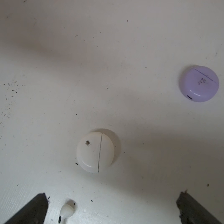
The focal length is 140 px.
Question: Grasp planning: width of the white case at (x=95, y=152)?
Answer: Looks like 5 centimeters.

